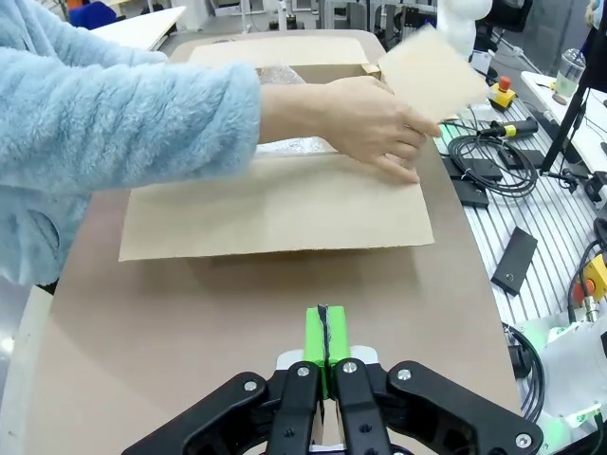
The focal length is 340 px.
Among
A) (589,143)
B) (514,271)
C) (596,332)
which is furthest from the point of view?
(589,143)

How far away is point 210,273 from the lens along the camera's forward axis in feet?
1.364

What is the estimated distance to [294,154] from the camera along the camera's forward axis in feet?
1.287

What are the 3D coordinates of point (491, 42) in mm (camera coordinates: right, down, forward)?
(1223, -1343, 1786)

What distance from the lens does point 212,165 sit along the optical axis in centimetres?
28.7

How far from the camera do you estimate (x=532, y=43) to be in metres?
2.719

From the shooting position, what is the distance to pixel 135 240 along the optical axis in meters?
0.350

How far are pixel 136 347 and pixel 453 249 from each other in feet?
1.383

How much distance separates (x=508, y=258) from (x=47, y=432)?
780 mm

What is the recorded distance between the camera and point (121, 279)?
40.9cm

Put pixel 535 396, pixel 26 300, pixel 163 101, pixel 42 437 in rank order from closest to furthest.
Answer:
pixel 163 101, pixel 42 437, pixel 535 396, pixel 26 300

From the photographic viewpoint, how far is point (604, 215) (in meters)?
0.635

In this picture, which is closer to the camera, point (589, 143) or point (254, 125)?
point (254, 125)

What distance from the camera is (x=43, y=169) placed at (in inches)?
9.51

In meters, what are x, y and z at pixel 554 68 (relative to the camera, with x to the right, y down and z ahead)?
(2.449, -1.738, 2.469)

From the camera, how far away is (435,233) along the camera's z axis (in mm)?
449

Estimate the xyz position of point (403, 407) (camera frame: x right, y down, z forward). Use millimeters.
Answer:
(28, 49, 92)

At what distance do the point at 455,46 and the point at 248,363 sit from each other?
2.790ft

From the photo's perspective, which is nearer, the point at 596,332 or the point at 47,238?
the point at 596,332

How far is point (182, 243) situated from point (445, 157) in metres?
0.638

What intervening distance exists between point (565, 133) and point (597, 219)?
24.2cm

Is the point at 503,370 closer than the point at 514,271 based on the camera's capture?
Yes

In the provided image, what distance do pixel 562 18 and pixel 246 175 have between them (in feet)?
12.075
